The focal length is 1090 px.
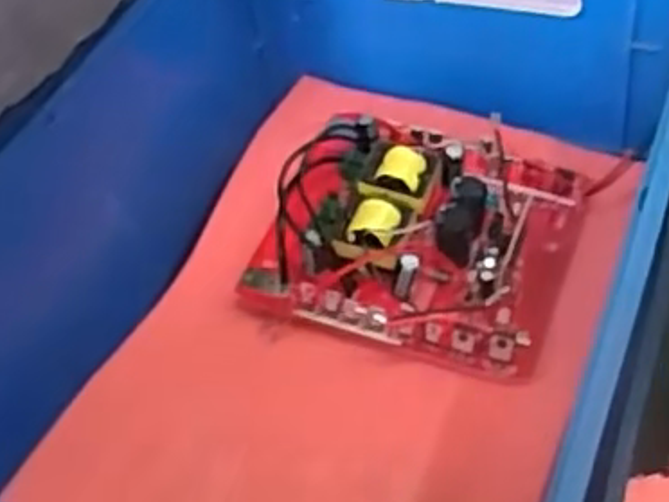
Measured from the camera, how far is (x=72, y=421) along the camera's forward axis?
66.6 cm

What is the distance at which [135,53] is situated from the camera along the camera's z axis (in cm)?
85.3

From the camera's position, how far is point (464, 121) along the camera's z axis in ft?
2.61

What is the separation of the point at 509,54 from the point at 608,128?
0.298 ft

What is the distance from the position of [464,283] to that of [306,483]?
170mm

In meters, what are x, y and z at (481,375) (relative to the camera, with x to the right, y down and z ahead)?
(0.091, 0.076, 0.669)

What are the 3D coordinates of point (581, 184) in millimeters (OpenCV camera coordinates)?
(174, -47, 759)

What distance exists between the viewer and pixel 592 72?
2.539 ft

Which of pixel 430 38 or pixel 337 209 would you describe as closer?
pixel 337 209

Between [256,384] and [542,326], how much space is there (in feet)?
0.60

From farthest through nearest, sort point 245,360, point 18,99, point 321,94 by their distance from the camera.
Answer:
point 321,94, point 245,360, point 18,99

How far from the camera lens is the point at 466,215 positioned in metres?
0.69

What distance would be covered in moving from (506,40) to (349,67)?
129mm

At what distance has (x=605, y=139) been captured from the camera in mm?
793

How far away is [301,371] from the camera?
68.1 centimetres

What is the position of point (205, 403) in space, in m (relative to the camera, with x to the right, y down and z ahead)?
(-0.077, 0.092, 0.670)

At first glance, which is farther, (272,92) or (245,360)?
(272,92)

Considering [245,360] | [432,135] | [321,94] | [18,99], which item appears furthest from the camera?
[321,94]

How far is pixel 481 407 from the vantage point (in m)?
0.65

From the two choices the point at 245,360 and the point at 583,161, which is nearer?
the point at 245,360

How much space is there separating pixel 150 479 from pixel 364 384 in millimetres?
136

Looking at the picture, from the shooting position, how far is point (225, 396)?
67.1 centimetres

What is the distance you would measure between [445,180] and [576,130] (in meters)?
0.12
